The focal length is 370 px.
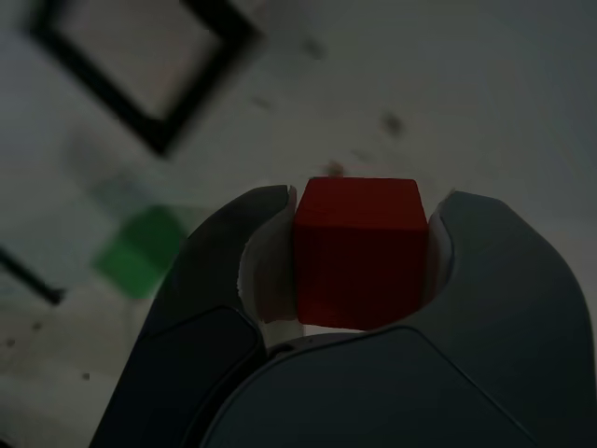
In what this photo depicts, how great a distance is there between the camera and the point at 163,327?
72 millimetres

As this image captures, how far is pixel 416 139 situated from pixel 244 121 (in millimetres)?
93

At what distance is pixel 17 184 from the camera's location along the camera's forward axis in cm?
25.9

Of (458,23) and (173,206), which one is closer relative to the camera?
(458,23)

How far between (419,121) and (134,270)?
180 mm

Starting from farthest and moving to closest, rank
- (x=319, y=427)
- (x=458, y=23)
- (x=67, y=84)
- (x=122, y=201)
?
(x=122, y=201)
(x=67, y=84)
(x=458, y=23)
(x=319, y=427)

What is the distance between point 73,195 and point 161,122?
0.095 metres

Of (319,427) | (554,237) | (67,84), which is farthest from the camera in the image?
(67,84)

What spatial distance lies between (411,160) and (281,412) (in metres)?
0.164

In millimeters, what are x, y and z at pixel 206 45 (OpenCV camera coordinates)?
(-47, -93, 189)

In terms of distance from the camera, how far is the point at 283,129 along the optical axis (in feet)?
0.654

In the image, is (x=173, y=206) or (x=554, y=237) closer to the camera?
(x=554, y=237)

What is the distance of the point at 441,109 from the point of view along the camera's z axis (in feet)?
0.584

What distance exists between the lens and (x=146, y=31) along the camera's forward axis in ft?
0.631

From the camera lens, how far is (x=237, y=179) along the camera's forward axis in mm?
219

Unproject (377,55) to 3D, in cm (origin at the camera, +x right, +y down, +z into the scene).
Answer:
(3.9, -8.1, 17.4)

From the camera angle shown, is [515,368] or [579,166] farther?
[579,166]

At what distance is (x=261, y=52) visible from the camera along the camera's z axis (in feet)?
0.605

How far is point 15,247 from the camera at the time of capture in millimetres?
289

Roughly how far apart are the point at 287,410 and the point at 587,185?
19.7 cm

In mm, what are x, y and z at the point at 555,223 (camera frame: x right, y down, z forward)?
(137, -1, 190)

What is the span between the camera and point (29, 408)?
0.399 meters

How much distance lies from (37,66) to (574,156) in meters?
0.298
